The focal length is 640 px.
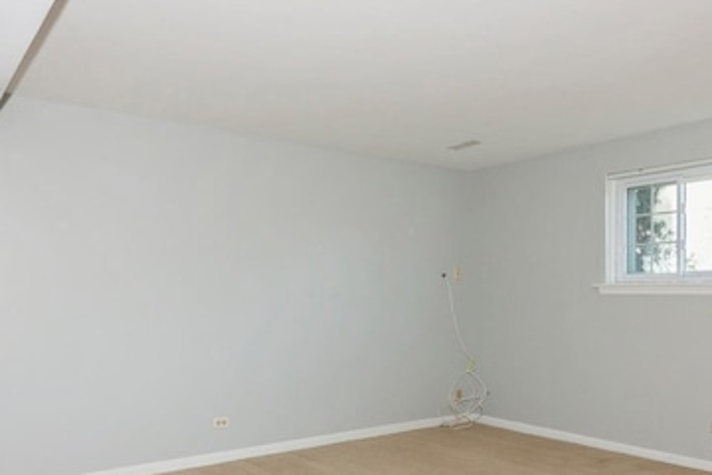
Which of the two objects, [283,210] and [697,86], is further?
[283,210]

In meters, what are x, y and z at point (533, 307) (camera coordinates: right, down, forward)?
(1.59, 0.64, 5.70)

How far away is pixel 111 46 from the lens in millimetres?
3296

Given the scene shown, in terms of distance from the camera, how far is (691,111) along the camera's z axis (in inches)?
175

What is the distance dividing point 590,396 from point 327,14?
381 cm

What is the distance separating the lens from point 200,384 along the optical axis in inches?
181

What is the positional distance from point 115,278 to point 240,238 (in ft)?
3.23

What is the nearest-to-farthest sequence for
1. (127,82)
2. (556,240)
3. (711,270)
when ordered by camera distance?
(127,82) < (711,270) < (556,240)

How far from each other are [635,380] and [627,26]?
2.90 meters

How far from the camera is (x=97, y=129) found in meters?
4.34

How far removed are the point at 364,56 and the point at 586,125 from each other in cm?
213

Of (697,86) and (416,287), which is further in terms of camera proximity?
(416,287)

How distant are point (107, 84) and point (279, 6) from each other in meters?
1.50

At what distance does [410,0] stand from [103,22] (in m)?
1.40

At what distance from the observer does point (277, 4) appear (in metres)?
2.86

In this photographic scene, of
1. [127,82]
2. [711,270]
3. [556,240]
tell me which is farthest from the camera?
[556,240]

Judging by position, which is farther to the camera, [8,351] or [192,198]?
[192,198]

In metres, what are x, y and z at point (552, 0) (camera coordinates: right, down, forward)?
(0.84, -1.00, 2.83)

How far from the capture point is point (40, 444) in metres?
3.92

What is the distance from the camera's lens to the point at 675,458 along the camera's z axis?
4559 millimetres

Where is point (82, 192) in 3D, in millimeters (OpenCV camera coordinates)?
(-1799, -282, 4235)

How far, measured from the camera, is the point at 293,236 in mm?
5196

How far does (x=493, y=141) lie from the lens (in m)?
5.23
